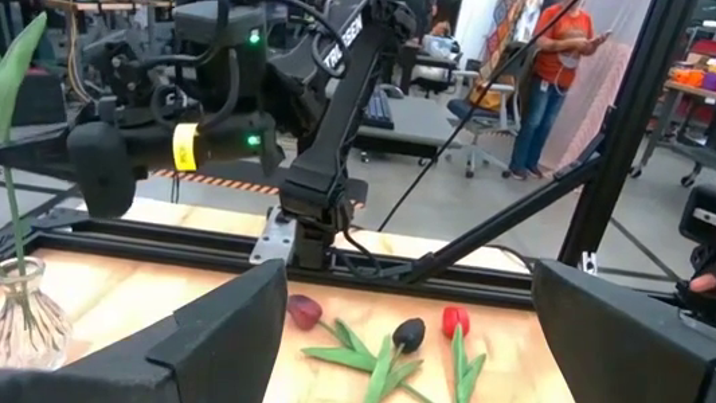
Okay, how far behind point (147, 226) does the person at (550, 65) sit? (Unit: cm) Digits only.
274.9
What is the distance between the camera and point (343, 274)? (Unit: cm) Digits only.
60.6
What's the camera depth reading for point (308, 349)? (Unit: cm) Digits only.
48.3
distance camera point (593, 79)
(Unit: cm) Digits only.
349.0
If I'm looking through this camera, how far away is point (666, 199)? (Unit: cm) Digits only.
392.6
How far away does point (542, 192) sit from the point where this was shot? (Unit: cm) Digits only.
55.0
What distance is point (233, 297) from the camera at? (Unit: cm) Digits only.
8.3
